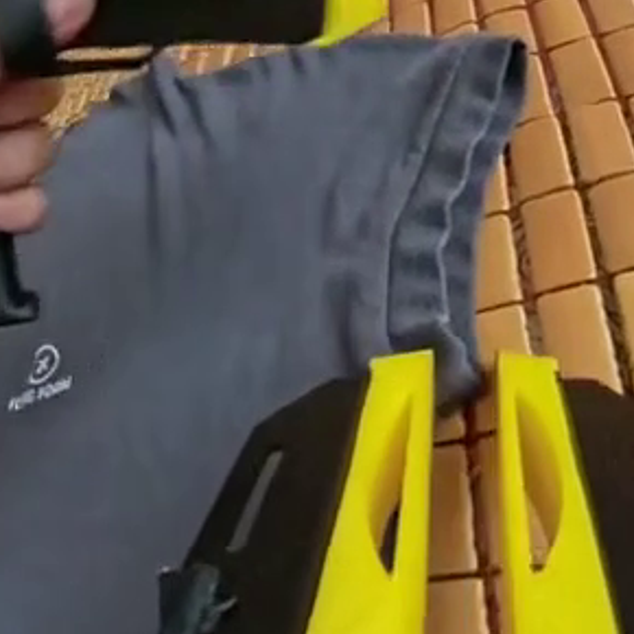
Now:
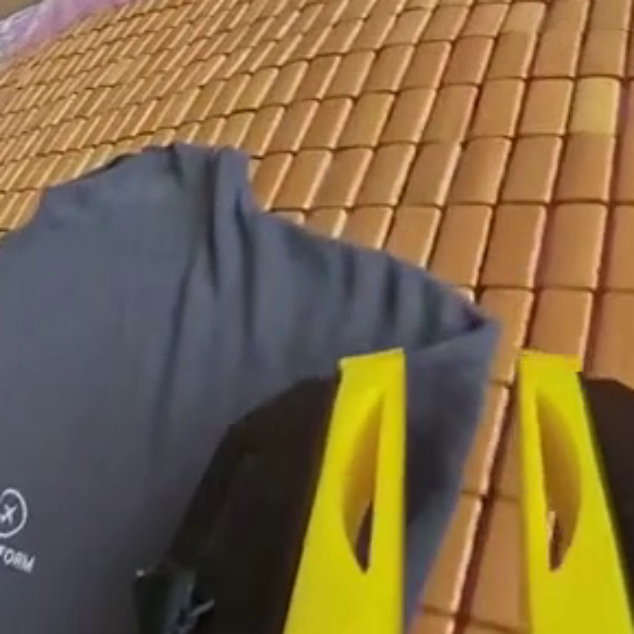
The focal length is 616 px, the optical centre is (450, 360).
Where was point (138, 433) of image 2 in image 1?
[138, 243]
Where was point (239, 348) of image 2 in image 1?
[200, 151]
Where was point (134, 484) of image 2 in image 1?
[142, 270]
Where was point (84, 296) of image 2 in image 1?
[70, 211]
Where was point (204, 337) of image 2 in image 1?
[173, 163]
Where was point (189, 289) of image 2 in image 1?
[153, 147]
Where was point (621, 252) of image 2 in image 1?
out of view
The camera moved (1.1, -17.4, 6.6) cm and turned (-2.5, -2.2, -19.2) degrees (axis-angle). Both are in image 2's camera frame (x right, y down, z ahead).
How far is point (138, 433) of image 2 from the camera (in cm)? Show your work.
Match in image 1: (138, 243)
Lens distortion: too large to triangulate
Depth by eye ~ 27.2 cm
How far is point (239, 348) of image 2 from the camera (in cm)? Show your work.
Match in image 1: (200, 151)
Lens distortion: too large to triangulate
Depth by eye ~ 27.1 cm
